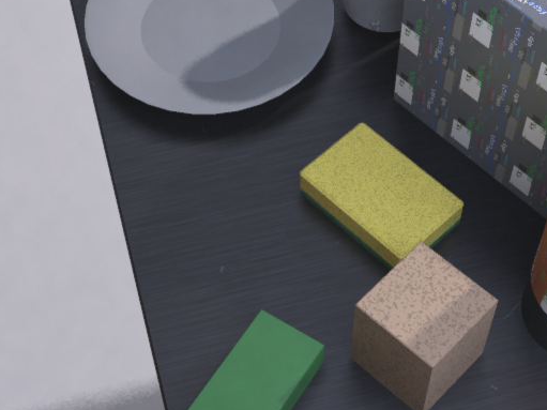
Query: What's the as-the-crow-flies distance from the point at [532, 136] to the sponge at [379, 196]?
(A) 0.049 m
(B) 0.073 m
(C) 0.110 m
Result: C
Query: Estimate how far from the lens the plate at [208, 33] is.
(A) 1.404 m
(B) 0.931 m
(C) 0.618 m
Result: B
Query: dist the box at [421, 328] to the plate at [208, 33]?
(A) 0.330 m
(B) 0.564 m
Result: A
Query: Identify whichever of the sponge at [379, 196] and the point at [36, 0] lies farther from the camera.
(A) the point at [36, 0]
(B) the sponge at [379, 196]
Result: A
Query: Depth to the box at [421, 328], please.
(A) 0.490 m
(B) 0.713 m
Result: B
